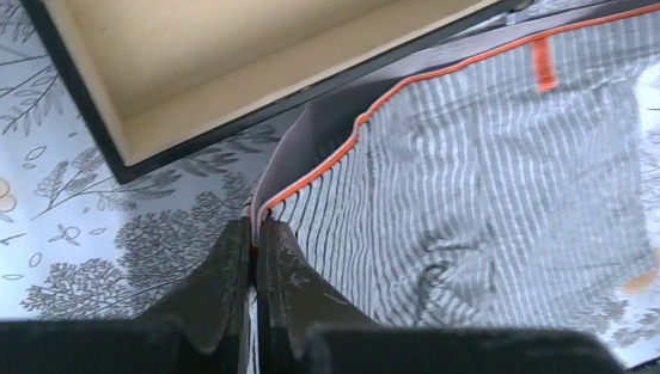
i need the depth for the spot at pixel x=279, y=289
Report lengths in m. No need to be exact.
0.09 m, roughly.

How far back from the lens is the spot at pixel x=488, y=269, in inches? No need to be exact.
Its depth is about 14 in.

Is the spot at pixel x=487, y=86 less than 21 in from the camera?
yes

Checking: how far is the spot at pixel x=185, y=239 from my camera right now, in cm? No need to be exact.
Somewhere near 24 cm.

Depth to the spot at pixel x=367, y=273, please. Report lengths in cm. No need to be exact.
Roughly 29 cm.

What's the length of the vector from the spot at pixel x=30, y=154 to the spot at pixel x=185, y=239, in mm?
Best guess: 79 mm.

